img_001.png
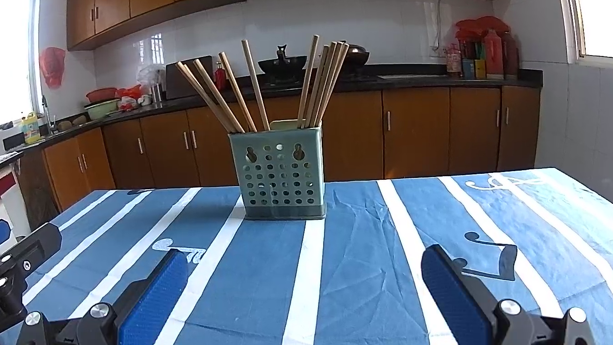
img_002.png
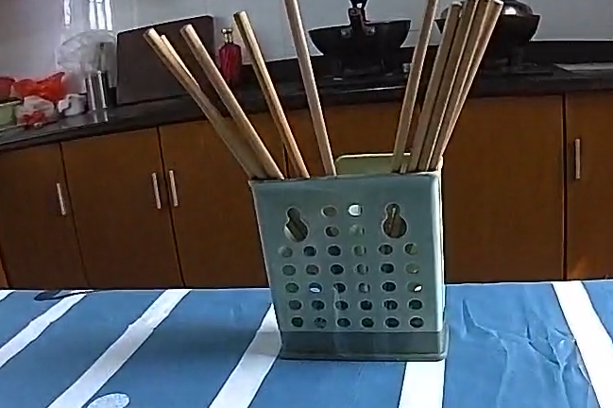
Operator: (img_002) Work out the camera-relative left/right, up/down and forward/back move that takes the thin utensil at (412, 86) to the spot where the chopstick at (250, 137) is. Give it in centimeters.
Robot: left: 10.7 centimeters, down: 2.6 centimeters, forward: 2.5 centimeters
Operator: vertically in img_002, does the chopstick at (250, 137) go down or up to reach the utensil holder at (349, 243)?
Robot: down
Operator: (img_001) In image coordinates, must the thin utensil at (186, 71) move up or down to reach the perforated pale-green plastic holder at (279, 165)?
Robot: down
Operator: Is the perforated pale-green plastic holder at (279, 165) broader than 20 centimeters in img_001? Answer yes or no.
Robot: no
